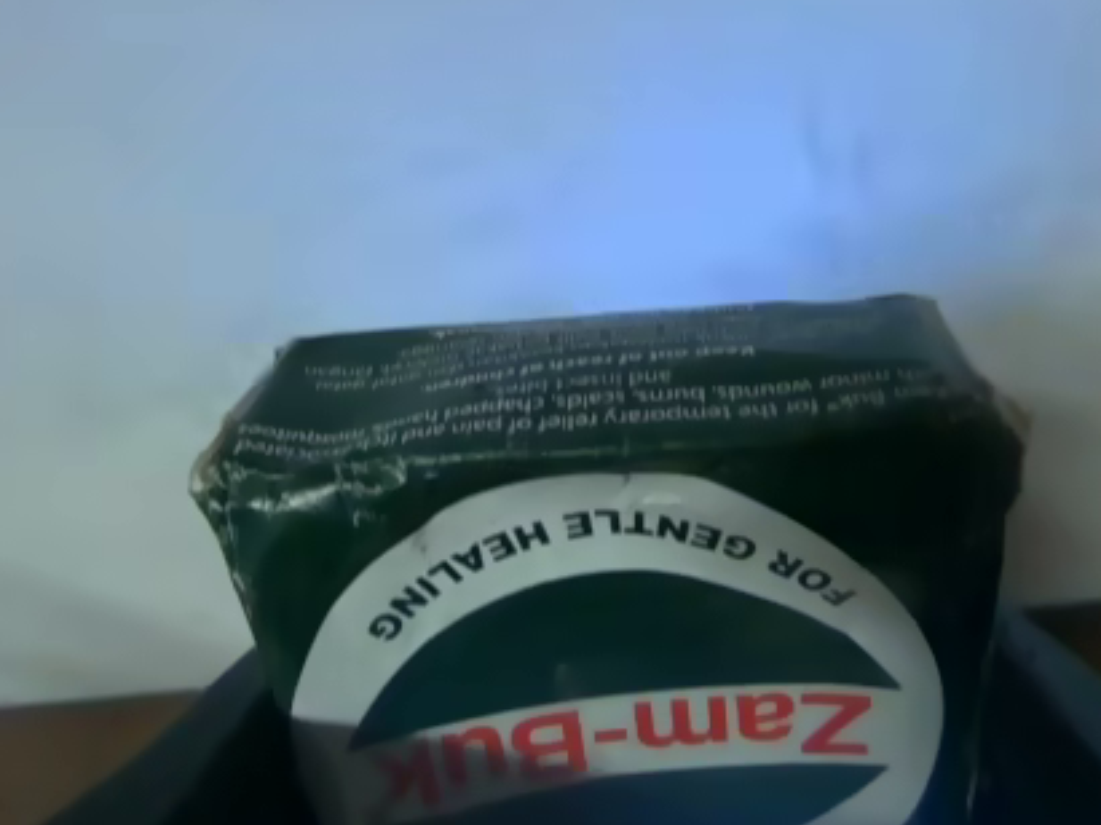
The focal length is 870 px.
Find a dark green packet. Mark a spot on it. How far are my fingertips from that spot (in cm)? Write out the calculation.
Where the fingertips would meet: at (606, 668), depth ~ 9.5 cm
Dark green packet: at (612, 537), depth ~ 6.3 cm
Ahead = object depth - fingertip depth = 6.3 - 9.5 = -3.2 cm
Right of the fingertips ~ 0.0 cm
Down from the fingertips ~ -2.1 cm
Total distance = sqrt(ahead**2 + right**2 + down**2) = sqrt((-3.2)**2 + 0.0**2 + (-2.1)**2) = 3.8 cm
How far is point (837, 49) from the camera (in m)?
0.150
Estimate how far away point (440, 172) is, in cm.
17.5
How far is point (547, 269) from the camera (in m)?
0.189
